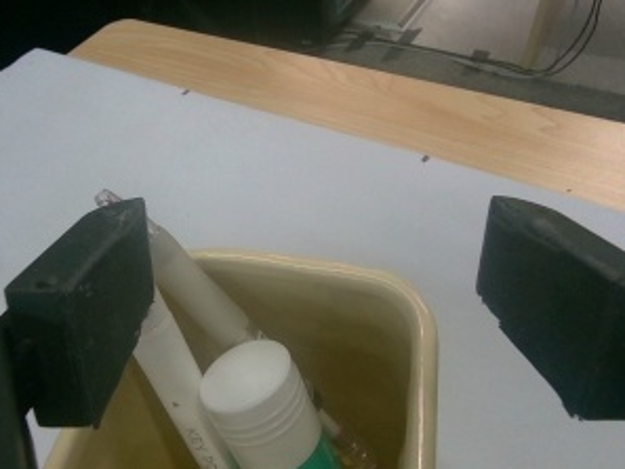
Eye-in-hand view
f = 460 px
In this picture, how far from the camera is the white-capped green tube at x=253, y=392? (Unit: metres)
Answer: 0.112 m
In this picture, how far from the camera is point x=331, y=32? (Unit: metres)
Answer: 1.556 m
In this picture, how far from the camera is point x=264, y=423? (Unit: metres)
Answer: 0.111 m
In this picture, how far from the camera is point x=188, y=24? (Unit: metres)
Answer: 1.437 m
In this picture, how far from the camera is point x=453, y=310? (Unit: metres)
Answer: 0.231 m
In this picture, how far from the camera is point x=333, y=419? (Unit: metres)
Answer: 0.167 m
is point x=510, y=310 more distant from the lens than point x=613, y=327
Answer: yes
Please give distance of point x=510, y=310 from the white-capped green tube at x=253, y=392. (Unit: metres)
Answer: 0.061 m
